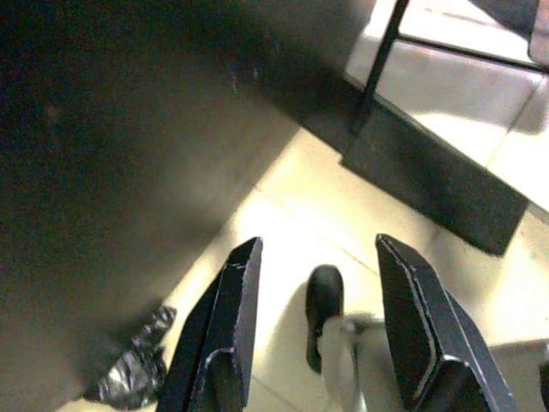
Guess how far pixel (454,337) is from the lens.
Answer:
The camera sees pixel (454,337) at a depth of 71 millimeters.
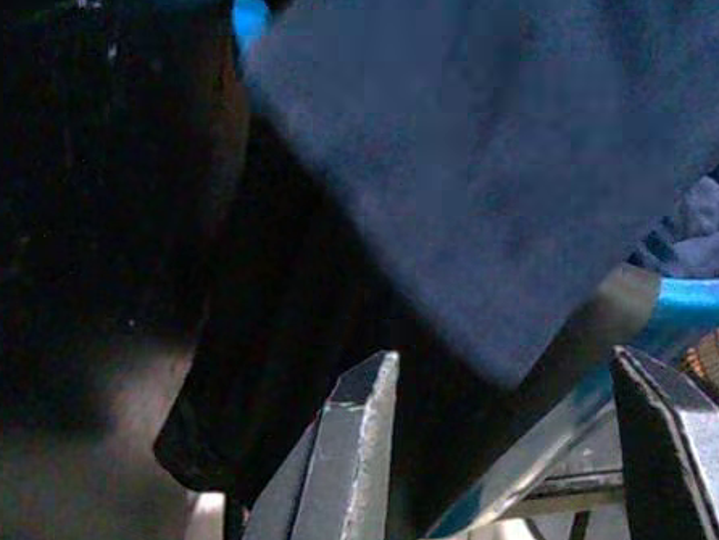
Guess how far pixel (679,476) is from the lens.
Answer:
The camera sees pixel (679,476) at a depth of 73 millimeters.
